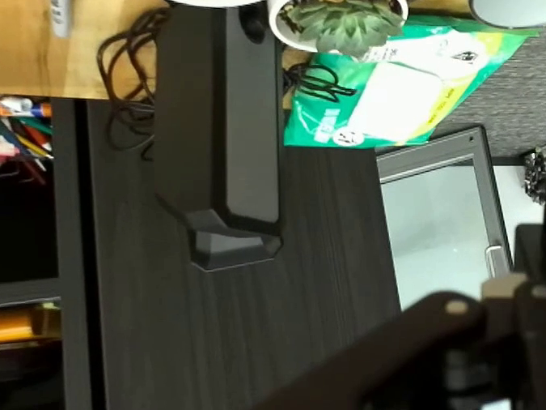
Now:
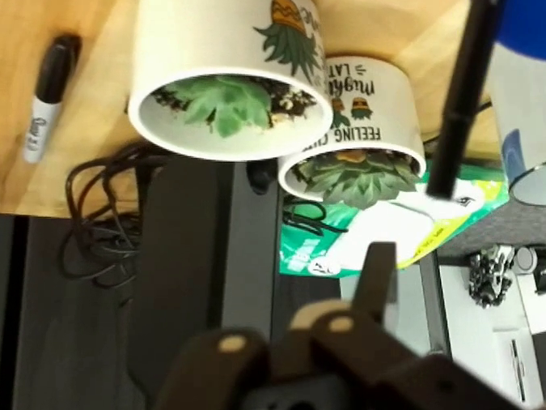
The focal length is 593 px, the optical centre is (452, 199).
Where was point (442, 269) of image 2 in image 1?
[497, 169]
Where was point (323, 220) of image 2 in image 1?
[335, 85]
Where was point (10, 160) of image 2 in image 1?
[45, 38]
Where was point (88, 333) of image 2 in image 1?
[153, 216]
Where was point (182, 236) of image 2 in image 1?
[187, 79]
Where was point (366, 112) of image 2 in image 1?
out of view
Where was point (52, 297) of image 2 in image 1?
[117, 186]
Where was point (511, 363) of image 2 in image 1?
out of view
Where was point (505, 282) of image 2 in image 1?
out of view
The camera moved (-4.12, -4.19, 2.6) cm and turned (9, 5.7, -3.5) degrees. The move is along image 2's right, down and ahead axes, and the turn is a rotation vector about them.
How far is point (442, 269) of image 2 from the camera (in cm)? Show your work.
In image 1: (497, 169)
Lens distortion: small
Corrected for the turn = (497, 169) rotated by (-9, -5.7, 3.5) degrees = (437, 263)
Shift in y = 263 - 269 = -6 px, too small to triangulate
Estimated depth ≈ 482.9 cm
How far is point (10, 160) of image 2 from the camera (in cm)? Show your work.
In image 1: (45, 38)
Lens distortion: small
Corrected for the turn = (45, 38) rotated by (-9, -5.7, 3.5) degrees = (-24, 99)
Shift in y = 99 - 160 = -61 px
Pixels from centre = 99 - 199 = -100 px
Depth = (focal length * move down - pixels from centre * move ahead) / shift = (593 * (-4.19) - (-100) * 2.6) / (-61) = (-2484.67 - (-260)) / (-61) = -2224.67 / (-61) = 36.5 cm
